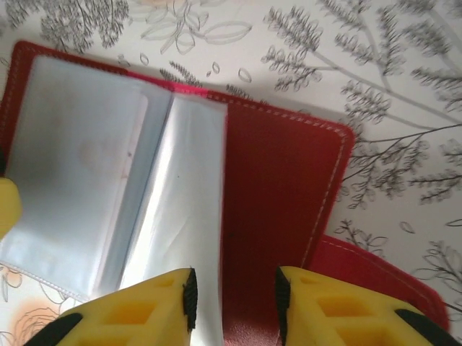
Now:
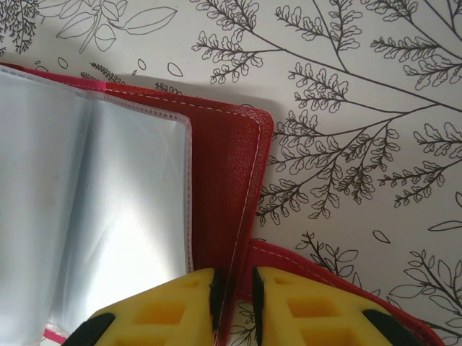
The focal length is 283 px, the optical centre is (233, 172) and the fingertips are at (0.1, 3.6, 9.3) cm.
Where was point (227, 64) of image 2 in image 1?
[290, 76]
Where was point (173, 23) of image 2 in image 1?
[247, 37]
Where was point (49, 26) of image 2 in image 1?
[136, 28]
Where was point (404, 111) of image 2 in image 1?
[434, 128]
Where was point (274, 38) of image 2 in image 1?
[332, 59]
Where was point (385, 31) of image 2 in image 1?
[424, 63]
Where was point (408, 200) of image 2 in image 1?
[431, 199]
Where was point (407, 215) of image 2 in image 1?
[430, 211]
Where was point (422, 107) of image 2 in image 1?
[449, 126]
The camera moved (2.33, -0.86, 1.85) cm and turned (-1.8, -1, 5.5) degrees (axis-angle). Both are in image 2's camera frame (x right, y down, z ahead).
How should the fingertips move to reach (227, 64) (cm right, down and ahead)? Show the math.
In image 1: (290, 76)
Lens distortion: small
Corrected for the turn = (290, 76) rotated by (1.8, 1, -5.5) degrees = (286, 60)
Shift in x = 286 - 227 = 59 px
Pixels from centre = 286 - 233 = 53 px
Depth = (focal length * move right - pixels from centre * move ahead) / shift = (283 * 2.33 - 53 * 1.85) / 59 = (659.39 - 98.05) / 59 = 561.34 / 59 = 9.5 cm
Right of the camera = (x - centre x) * depth / focal length = (227 - 233) * 9.5 / 283 = -0.2 cm
Down from the camera = (y - centre y) * depth / focal length = (64 - 172) * 9.5 / 283 = -3.6 cm
From the fingertips = (right, down, depth) - fingertips = (-0.2, -3.6, 9.5) - (0.1, 3.6, 9.3) = (-0.3, -7.2, 0.2) cm
Between the fingers? no
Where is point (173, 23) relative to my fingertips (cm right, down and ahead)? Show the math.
In image 1: (247, 37)
Lens distortion: small
Corrected for the turn = (247, 37) rotated by (1.8, 1, -5.5) degrees = (239, 25)
Shift in x = 239 - 173 = 66 px
Pixels from centre = 239 - 233 = 6 px
Depth = (focal length * move right - pixels from centre * move ahead) / shift = (283 * 2.33 - 6 * 1.85) / 66 = (659.39 - 11.1) / 66 = 648.29 / 66 = 9.8 cm
Right of the camera = (x - centre x) * depth / focal length = (173 - 233) * 9.8 / 283 = -2.1 cm
Down from the camera = (y - centre y) * depth / focal length = (23 - 172) * 9.8 / 283 = -5.2 cm
From the fingertips = (right, down, depth) - fingertips = (-2.1, -5.2, 9.8) - (0.1, 3.6, 9.3) = (-2.2, -8.8, 0.5) cm
Between the fingers? no
